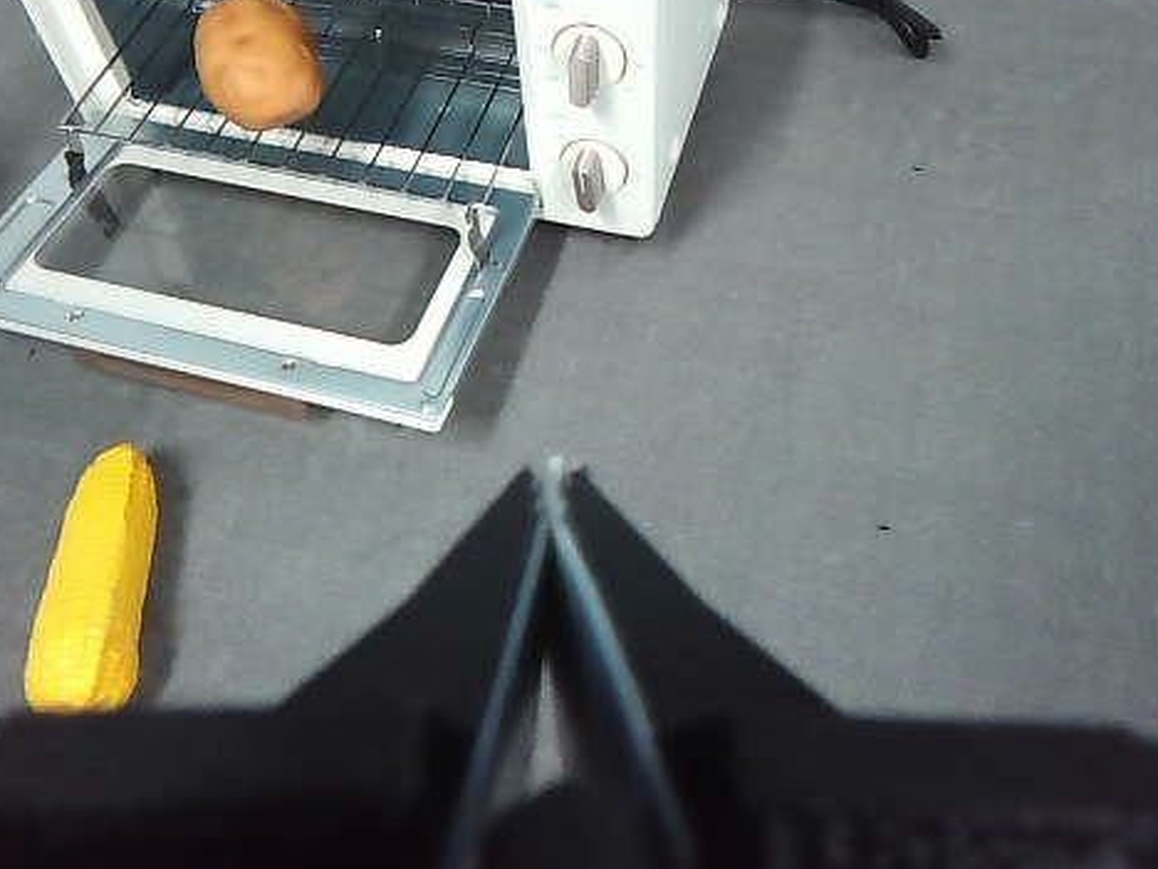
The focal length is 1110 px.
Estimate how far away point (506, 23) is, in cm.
70.9
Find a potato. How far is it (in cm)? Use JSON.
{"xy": [256, 58], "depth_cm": 56.1}
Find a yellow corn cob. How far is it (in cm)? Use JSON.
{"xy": [90, 605], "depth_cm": 48.9}
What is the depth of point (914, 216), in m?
0.663
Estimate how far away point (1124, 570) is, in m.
0.523
